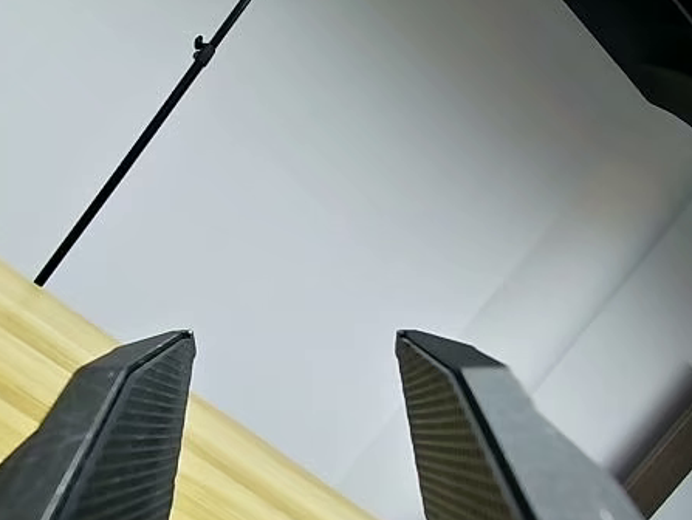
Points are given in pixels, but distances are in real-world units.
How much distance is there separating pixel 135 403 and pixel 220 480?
57.3 centimetres

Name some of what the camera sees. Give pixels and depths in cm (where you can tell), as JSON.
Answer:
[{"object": "thin black stand", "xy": [154, 123], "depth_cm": 79.3}, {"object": "white wall", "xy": [429, 116]}]

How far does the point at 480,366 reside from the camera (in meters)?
0.075

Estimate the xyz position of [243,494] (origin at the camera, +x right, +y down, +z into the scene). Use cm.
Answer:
(-13.3, 30.6, 57.6)

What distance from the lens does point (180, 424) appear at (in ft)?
0.296

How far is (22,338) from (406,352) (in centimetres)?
61.5

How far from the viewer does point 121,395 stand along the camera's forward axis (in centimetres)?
6.6

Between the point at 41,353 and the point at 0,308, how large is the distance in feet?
0.307

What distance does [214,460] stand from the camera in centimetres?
60.3

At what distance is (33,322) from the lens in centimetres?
59.4

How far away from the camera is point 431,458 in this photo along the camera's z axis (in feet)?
0.261

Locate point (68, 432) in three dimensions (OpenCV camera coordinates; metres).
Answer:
(-0.037, 0.023, 0.058)

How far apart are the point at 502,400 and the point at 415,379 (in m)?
0.022

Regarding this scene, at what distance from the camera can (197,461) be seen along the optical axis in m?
0.566

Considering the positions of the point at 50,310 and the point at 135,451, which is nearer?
the point at 135,451

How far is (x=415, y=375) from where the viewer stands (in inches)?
3.45
